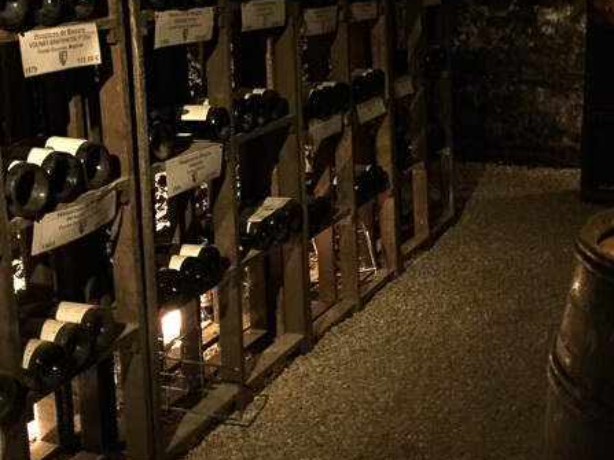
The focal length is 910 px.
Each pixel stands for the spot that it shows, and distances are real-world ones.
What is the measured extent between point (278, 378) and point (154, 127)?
3.64 feet

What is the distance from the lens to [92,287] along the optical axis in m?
2.75

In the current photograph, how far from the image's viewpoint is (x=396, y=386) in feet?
10.6

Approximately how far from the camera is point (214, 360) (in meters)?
3.51

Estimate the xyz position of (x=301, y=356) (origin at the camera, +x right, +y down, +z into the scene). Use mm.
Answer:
(-21, 477, 3495)

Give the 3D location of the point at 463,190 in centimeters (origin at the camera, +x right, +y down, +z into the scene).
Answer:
(98, -25, 572)

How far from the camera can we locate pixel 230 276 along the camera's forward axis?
119 inches

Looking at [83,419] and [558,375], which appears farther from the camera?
[83,419]

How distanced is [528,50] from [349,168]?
2.83 m

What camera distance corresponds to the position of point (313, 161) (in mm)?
3839

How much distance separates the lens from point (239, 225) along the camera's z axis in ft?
10.1

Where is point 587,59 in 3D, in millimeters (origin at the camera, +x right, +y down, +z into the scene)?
(1588, -965, 5117)

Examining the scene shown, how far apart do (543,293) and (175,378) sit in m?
1.66

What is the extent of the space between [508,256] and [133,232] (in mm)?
2424

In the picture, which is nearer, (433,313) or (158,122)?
(158,122)

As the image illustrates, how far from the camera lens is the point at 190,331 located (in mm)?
3245

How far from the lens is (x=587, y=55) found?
5.10 meters

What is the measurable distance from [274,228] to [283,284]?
0.40 meters

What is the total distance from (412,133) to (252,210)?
1.50 meters

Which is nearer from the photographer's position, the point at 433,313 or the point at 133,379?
the point at 133,379

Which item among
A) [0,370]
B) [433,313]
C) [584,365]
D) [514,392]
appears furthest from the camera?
[433,313]

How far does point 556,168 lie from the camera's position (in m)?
6.18

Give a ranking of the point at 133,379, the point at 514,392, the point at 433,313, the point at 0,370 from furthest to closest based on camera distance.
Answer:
the point at 433,313 → the point at 514,392 → the point at 133,379 → the point at 0,370
